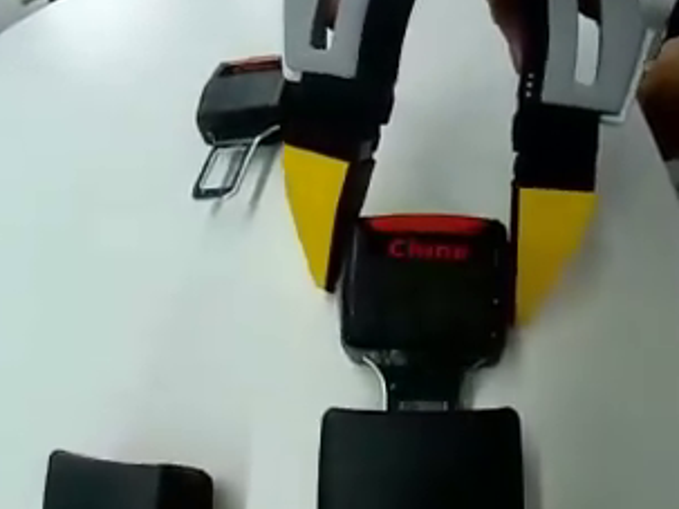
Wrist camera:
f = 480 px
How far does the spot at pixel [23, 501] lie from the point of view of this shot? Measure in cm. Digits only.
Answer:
14.3
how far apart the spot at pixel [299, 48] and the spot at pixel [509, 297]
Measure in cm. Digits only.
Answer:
10.2
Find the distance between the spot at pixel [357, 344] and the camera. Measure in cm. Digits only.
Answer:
13.9
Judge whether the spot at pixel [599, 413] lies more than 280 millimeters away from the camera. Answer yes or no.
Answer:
no
